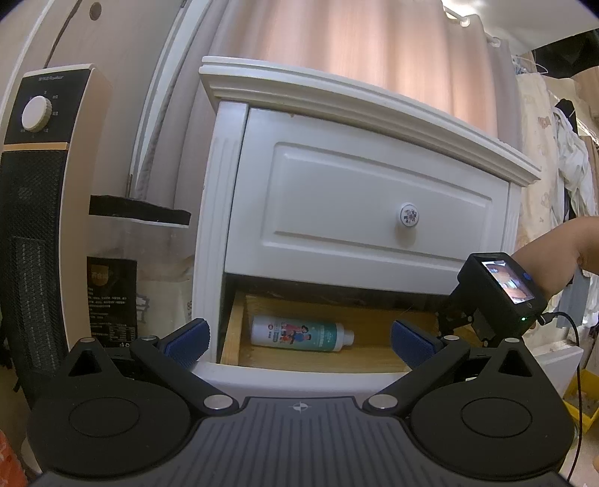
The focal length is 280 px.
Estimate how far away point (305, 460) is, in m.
0.043
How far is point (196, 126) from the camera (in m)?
0.994
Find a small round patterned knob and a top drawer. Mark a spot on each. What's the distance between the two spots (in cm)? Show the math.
Small round patterned knob: pixel (408, 214), depth: about 44.4 cm
Top drawer: pixel (321, 191), depth: about 43.3 cm
Offset across the image: about 15.0 cm
Depth offset = 44.4 - 43.3 = 1.1 cm
Distance = sqrt(offset across the image^2 + depth offset^2) = sqrt(15.0^2 + 1.1^2) = 15.0 cm
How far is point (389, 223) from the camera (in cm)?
46.2
